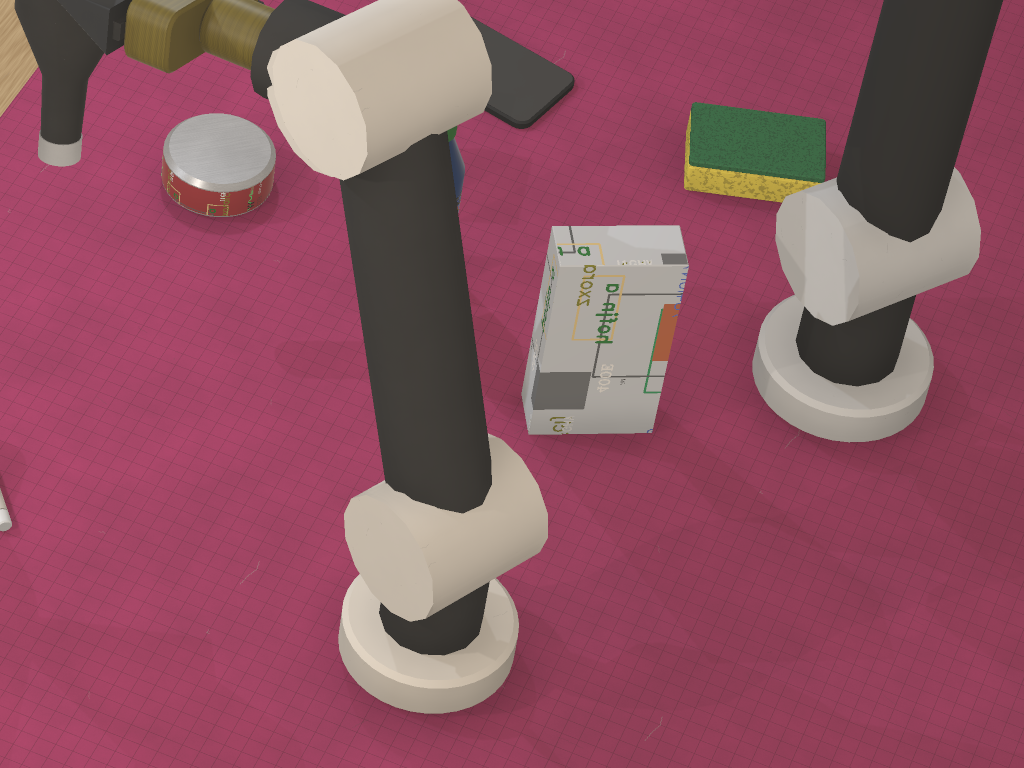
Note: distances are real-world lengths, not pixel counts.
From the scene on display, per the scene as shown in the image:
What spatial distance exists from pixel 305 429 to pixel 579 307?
225mm

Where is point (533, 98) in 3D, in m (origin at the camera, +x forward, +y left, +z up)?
(3.013, -0.017, 0.224)

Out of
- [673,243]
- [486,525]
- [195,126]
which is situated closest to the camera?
[486,525]

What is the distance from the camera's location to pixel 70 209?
2.878 metres

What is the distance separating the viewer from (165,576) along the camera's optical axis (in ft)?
8.682

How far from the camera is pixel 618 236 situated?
2.679 metres

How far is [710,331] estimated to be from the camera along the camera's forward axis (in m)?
2.873

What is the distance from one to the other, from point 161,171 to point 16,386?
0.802 feet

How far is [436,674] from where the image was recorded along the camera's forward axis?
2.571m

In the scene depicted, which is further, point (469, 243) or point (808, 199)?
point (469, 243)

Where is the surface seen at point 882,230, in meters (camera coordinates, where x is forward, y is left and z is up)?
(2.688, -0.260, 0.108)

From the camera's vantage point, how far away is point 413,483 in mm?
2483

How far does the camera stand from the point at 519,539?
2523 mm

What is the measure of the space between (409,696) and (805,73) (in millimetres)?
751

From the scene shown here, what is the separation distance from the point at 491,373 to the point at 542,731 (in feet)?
1.086

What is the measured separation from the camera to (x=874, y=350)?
277.9cm

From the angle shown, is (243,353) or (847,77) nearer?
(243,353)
